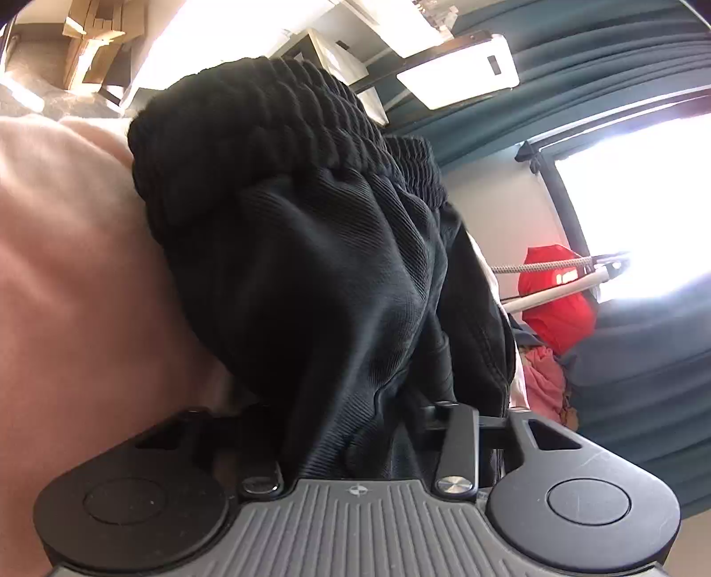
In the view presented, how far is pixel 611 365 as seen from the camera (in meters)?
1.261

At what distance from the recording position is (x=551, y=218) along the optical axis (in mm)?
1378

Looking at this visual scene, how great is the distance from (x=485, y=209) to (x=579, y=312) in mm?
705

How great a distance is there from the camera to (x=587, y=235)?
1.356 metres

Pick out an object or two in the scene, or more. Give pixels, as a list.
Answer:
- trousers (311, 265)
- ribbed waistband (275, 115)

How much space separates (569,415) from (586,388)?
0.532 ft

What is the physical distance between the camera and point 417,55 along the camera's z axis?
759 millimetres

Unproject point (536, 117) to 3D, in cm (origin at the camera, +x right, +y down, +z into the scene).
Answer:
(81.2, -90.3, 119.6)

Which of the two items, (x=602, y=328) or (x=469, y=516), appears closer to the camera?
(x=469, y=516)

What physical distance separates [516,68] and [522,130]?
1.139ft

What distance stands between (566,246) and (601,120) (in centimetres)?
72.5

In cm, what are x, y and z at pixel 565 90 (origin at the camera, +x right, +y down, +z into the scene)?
(95.8, -103.9, 107.9)

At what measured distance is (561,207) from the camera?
1373mm

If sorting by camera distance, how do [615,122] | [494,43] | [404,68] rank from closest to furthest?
1. [494,43]
2. [404,68]
3. [615,122]

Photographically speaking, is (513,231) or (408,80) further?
(513,231)

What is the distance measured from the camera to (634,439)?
125.0cm

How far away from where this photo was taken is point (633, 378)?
4.020 feet

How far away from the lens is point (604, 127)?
1.157m
